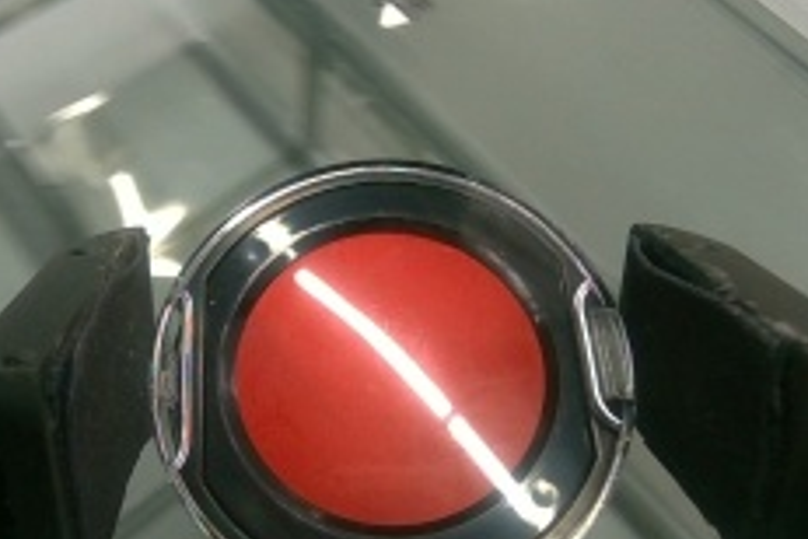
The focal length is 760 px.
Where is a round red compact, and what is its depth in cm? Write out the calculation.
Position in the image: (390, 358)
Endpoints: (155, 393), (627, 393)
Span in the image = 627 - 155 = 472 px
Real span ≈ 5.3 cm
Depth = focal length · real span / span in the image = 760 · 5.3 / 472 = 8.5 cm
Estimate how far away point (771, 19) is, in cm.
22.1
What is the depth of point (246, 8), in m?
0.21
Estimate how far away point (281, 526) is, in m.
0.08
